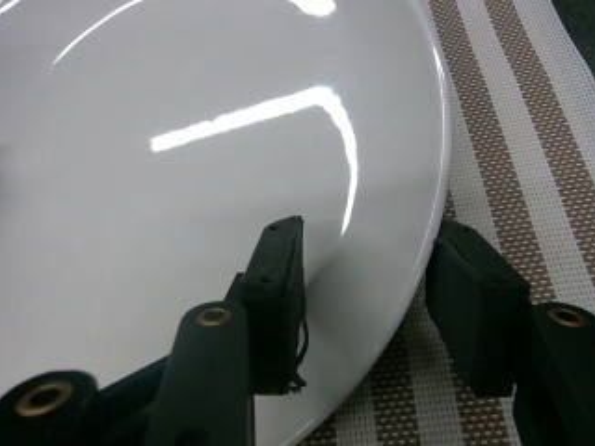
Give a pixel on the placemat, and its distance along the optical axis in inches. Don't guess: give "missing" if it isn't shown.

[568, 186], 5.0 inches

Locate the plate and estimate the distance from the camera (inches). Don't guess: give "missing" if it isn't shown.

[168, 186], 5.6 inches

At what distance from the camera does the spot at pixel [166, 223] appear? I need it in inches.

About 5.3 inches

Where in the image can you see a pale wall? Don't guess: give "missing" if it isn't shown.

missing

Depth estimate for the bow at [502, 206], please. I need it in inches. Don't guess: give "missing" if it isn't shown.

missing

